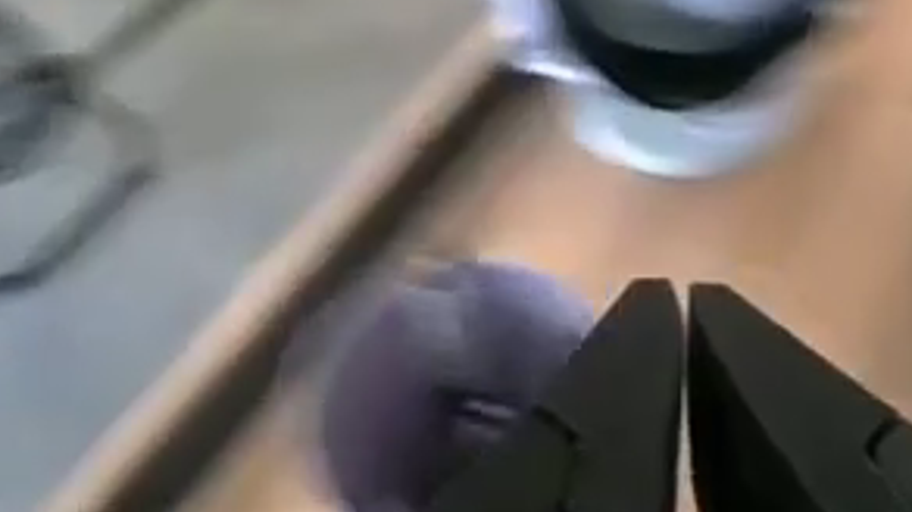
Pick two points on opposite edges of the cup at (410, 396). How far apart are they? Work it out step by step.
Actual span ≈ 7.0 cm
Opposite edges: (329, 477), (535, 272)
Span in the image = √((535 − 329)² + (477 − 272)²) = 291 px
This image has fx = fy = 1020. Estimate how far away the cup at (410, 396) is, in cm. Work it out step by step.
Distance from the camera = focal length × actual span ÷ span in the image = 1020 × 7.0 ÷ 291 = 24.5 cm
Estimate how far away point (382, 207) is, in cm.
43.3
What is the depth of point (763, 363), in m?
0.084
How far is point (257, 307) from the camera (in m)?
0.399
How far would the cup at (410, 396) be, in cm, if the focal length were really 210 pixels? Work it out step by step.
Distance from the camera = focal length × actual span ÷ span in the image = 210 × 7.0 ÷ 291 = 5.1 cm
